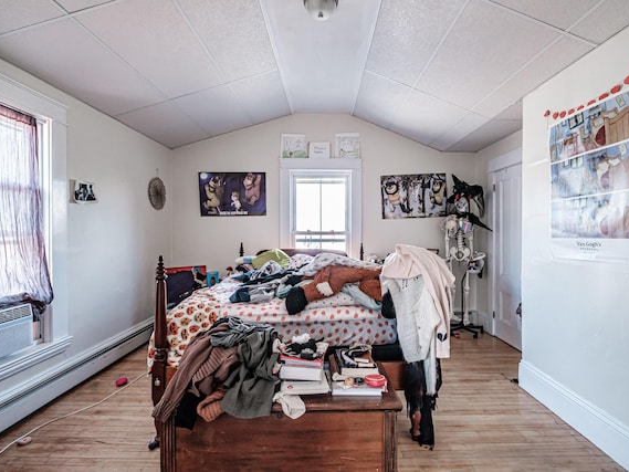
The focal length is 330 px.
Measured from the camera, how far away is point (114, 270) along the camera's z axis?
3.19 metres

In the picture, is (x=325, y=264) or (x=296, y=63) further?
(x=296, y=63)

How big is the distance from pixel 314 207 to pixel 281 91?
1.47m

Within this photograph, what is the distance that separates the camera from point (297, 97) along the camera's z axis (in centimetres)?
373

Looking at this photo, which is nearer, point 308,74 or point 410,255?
point 410,255

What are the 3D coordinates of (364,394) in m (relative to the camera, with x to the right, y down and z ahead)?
(0.23, 0.71, 1.46)

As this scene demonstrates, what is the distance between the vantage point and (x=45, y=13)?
1.83 m

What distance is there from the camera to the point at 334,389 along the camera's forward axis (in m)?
1.48

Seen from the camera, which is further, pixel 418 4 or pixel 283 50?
pixel 283 50

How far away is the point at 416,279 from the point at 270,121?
318cm

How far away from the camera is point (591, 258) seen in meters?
1.88

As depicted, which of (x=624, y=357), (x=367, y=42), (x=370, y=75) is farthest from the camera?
(x=370, y=75)

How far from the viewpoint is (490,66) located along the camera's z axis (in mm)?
2307

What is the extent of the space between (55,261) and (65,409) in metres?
1.05

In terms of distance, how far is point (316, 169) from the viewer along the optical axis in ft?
13.8

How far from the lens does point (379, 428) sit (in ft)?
4.61

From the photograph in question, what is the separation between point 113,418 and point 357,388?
5.82 ft

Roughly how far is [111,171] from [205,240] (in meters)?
1.43

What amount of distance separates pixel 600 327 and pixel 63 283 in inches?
143

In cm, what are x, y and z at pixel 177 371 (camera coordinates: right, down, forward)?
(-60, 60, 145)

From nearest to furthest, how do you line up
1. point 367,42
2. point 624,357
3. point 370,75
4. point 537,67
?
point 624,357, point 537,67, point 367,42, point 370,75

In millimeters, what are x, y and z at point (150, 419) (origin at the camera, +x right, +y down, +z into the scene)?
(-1074, 1207, 2178)

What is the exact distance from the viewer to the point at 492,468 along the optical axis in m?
1.69
